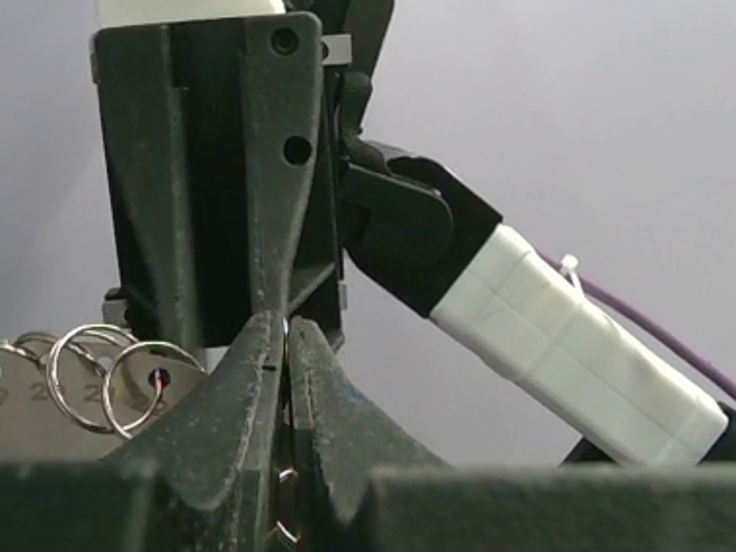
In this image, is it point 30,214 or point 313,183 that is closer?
point 313,183

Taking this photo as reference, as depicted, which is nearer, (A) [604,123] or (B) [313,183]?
(B) [313,183]

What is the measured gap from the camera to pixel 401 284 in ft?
1.094

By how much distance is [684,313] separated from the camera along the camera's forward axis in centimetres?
73.4

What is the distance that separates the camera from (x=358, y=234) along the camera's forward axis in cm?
31.3

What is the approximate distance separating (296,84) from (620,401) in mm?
261

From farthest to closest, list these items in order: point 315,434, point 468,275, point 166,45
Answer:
point 468,275
point 166,45
point 315,434

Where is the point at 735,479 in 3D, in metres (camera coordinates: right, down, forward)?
(0.017, 0.009, 0.037)

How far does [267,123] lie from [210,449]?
13.8 cm

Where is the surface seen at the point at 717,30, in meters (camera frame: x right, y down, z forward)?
(0.320, -0.227, 0.719)

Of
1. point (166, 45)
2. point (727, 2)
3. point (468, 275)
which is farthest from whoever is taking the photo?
point (727, 2)

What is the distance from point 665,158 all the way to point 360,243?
0.503m

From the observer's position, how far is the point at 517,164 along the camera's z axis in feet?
2.345

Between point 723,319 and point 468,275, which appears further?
point 723,319

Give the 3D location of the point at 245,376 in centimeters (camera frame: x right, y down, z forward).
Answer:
(-1.7, 1.4, 10.7)

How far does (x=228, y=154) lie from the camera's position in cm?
22.1

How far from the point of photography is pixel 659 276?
2.395 ft

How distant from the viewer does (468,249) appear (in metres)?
0.338

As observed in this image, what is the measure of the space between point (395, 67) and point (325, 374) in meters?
0.629

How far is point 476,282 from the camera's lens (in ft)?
1.131

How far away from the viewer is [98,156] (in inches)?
28.55

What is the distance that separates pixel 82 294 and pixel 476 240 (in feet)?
1.669

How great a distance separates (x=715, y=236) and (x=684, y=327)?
0.089m
